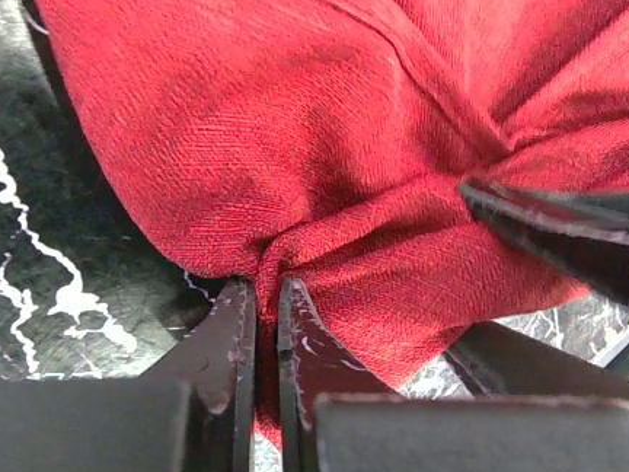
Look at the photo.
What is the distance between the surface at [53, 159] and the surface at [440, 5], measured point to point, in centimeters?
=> 10.4cm.
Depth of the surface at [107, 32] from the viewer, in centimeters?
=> 10.6cm.
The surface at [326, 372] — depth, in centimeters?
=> 8.9cm.
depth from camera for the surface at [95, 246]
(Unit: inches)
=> 5.0in.
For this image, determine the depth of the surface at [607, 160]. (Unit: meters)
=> 0.189m.
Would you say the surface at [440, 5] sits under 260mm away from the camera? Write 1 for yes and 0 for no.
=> 1
